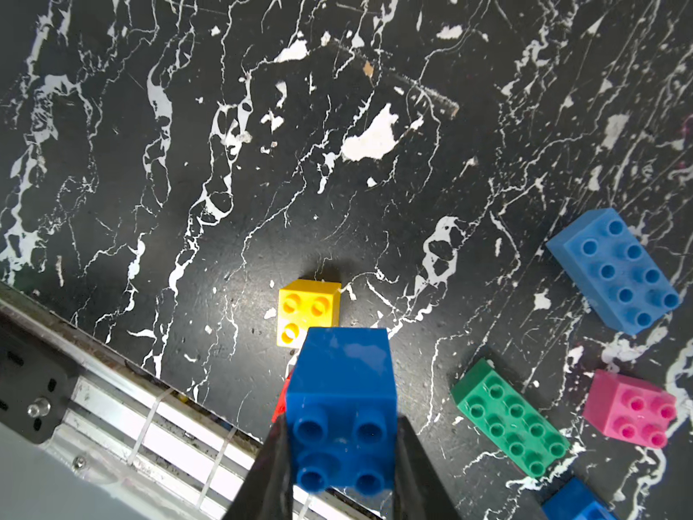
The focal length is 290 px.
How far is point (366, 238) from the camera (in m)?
0.195
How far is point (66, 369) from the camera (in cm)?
22.1
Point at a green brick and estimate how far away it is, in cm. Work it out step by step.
Position in the image: (507, 423)
Edges: (489, 439), (527, 401)
Size in pixels = √((527 - 489)² + (439 - 401)²) = 54 px
True size ≈ 3.1 cm
Depth = focal length × true size / size in pixels = 290 × 3.1 / 54 = 16.6 cm
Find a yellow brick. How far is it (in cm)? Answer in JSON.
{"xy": [304, 306], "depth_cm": 16.4}
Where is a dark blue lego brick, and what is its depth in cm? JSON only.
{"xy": [343, 406], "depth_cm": 8.0}
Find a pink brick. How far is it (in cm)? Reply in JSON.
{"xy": [626, 410], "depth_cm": 17.0}
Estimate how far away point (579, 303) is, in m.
0.186
